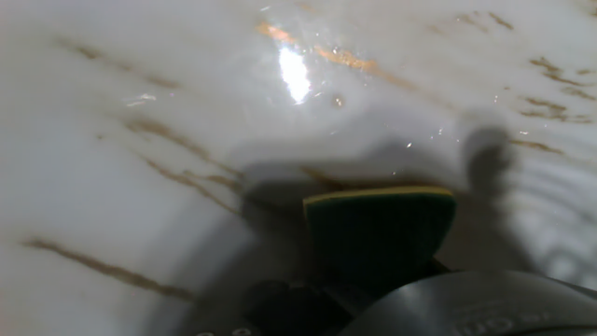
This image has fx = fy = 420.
What's the range from the camera to the spot at pixel (459, 52) (centimetres)? Reply in plain English. Answer: 20.4cm or so.
What is the distance between the camera and the spot at pixel (270, 188) (centimetres)? Reply in plain English. Answer: Its depth is about 20.7cm.
Please report the distance between the lens and the spot at pixel (569, 252). Answer in centimetres. Reply in plain English. Answer: 21.8cm from the camera.
Camera distance of the spot at pixel (204, 129) (centimetres)? Reply in plain English. Answer: The spot at pixel (204, 129) sits about 20.3cm away.
distance from camera to the spot at pixel (195, 67) (centimetres)? Reply in plain English. Answer: 19.9cm or so.
Let me know the depth of the spot at pixel (130, 71). Answer in centimetres. Reply in plain English. Answer: It's about 19.8cm away.
Depth of the spot at pixel (64, 272) from the viewer (centimetres)? Reply in plain English. Answer: It's 20.7cm away.
